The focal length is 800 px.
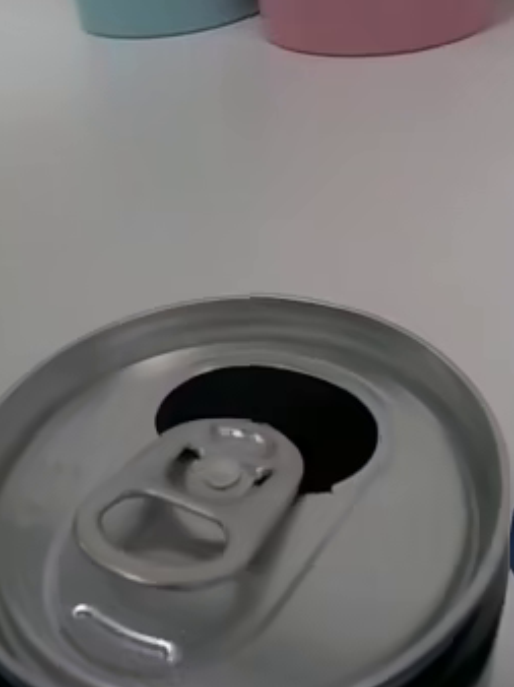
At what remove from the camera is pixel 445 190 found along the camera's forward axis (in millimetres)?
332

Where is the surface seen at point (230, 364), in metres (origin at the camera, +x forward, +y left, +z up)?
(0.089, 0.003, -0.002)

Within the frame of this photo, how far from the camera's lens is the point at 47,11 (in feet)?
2.121

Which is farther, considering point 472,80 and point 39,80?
point 39,80

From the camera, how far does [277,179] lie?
35.4 cm

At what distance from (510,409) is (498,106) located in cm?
22.3

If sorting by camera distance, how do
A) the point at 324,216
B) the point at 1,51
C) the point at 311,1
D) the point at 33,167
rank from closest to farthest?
the point at 324,216
the point at 33,167
the point at 311,1
the point at 1,51

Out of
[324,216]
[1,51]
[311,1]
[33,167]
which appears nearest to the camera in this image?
[324,216]

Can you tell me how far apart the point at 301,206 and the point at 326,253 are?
0.040m

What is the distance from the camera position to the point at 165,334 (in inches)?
3.65

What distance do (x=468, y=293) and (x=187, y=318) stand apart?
19.4 cm

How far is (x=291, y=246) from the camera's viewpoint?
30.5 cm

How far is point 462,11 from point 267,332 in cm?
44.4

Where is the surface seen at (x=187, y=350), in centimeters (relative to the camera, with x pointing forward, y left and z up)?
(9.3, 0.8, -0.1)

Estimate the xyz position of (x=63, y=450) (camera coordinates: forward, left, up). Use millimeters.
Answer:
(83, 20, -11)

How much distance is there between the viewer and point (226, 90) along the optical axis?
450mm

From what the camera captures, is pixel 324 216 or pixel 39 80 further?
pixel 39 80

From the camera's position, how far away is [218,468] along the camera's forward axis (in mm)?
77

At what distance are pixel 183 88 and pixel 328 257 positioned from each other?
0.699ft

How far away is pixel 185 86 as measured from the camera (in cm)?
46.4

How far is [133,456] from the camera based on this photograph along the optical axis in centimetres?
8.0

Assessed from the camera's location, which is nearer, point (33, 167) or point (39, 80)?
point (33, 167)

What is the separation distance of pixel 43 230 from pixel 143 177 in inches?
2.27
